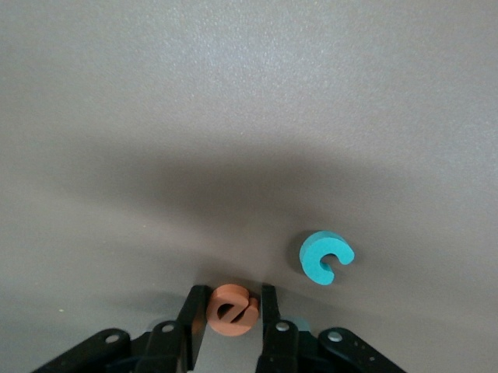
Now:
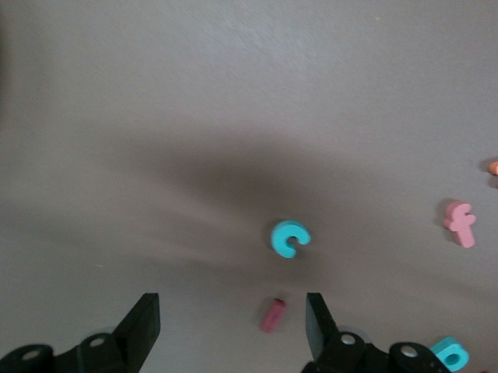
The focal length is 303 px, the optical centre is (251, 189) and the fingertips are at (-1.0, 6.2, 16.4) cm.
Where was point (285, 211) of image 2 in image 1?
[317, 220]
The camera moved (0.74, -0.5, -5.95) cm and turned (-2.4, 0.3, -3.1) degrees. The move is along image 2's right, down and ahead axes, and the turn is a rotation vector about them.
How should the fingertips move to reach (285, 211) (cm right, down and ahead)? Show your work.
In image 1: (317, 220)
Lens distortion: small
Corrected for the turn = (317, 220) rotated by (2.4, -0.3, 3.1) degrees = (314, 211)
Parallax in x = 314 - 285 = 29 px
Pixels from centre = 314 - 251 = 63 px
Depth = (focal length * move right - pixels from centre * move ahead) / parallax = (303 * 0.74 - 63 * (-5.95)) / 29 = (224.22 - (-374.85)) / 29 = 599.07 / 29 = 20.7 cm
Right of the camera = (x - centre x) * depth / focal length = (285 - 251) * 20.7 / 303 = 2.3 cm
Down from the camera = (y - centre y) * depth / focal length = (211 - 189) * 20.7 / 303 = 1.5 cm
From the fingertips = (right, down, depth) - fingertips = (2.3, 1.5, 20.7) - (-1.0, 6.2, 16.4) = (3.3, -4.7, 4.3) cm
Between the fingers? no
